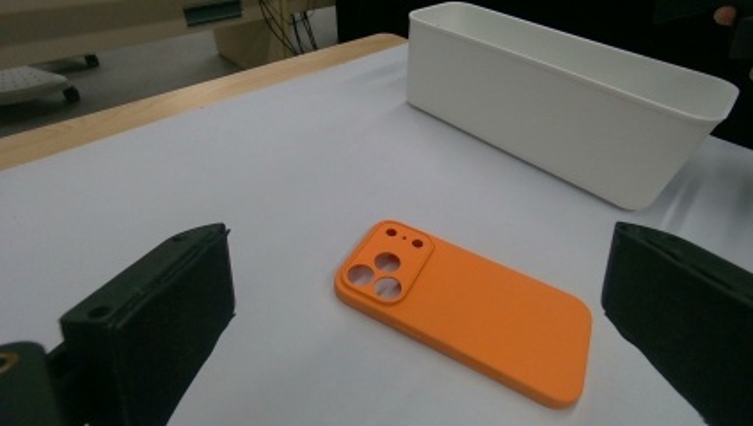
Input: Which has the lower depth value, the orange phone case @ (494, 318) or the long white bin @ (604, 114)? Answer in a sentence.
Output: Of the two, the orange phone case @ (494, 318) and the long white bin @ (604, 114), the one nearest the camera is the orange phone case.
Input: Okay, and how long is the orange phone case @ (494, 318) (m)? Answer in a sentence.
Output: The maximum extent of the orange phone case @ (494, 318) is roughly 0.148 meters.
